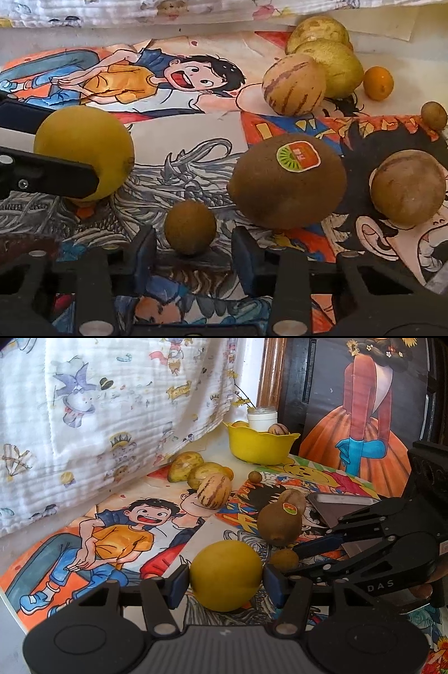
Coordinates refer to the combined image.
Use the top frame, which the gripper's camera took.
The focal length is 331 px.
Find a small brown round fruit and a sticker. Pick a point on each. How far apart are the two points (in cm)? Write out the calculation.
Small brown round fruit: at (190, 227), depth ≈ 15.9 cm
Sticker: at (298, 156), depth ≈ 15.5 cm
Gap across the image ≈ 6.2 cm
Depth gap = 15.9 - 15.5 = 0.4 cm
Distance = √(gap across the image² + depth gap²) = √(6.2² + 0.4²) = 6.2 cm
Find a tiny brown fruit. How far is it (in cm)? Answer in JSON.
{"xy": [434, 115], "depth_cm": 24.8}
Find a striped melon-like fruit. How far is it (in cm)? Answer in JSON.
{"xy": [294, 86], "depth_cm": 24.0}
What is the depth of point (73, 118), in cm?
17.0
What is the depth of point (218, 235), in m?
0.18
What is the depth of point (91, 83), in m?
0.30
